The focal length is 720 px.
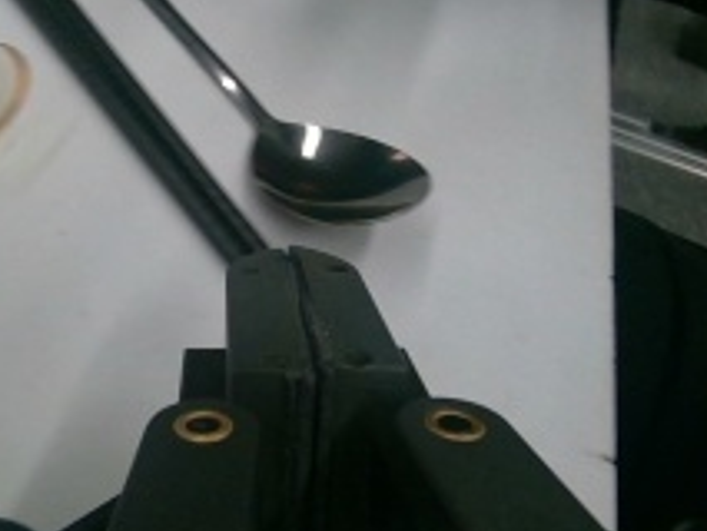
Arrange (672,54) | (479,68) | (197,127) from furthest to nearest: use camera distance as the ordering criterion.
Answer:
(672,54) > (479,68) > (197,127)

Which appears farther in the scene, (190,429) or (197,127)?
(197,127)

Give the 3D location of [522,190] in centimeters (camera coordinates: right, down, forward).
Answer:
(4.5, -2.1, 20.9)

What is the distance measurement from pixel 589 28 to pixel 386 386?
228 mm

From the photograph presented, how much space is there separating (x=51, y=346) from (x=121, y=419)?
0.070 feet

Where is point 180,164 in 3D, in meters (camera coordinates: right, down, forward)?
(-0.043, -0.025, 0.175)

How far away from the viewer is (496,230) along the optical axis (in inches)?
7.76

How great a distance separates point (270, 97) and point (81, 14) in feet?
0.194

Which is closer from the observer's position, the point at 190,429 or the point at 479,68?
the point at 190,429

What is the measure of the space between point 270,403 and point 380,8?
0.195 m

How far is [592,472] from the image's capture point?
0.165m

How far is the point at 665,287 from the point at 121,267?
23.8cm

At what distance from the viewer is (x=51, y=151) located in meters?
0.168

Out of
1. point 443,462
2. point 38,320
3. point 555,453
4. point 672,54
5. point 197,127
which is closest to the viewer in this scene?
point 443,462

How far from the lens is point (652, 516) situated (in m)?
0.269

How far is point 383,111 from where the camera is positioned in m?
0.211

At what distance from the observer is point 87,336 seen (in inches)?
5.66

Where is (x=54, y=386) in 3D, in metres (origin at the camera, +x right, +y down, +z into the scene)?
(-0.059, 0.024, 0.136)

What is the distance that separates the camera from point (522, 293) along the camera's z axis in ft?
0.615

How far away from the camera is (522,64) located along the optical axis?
0.797ft

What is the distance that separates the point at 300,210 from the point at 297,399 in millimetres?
100

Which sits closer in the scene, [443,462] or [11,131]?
[443,462]

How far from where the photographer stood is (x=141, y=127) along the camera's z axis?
0.178 m
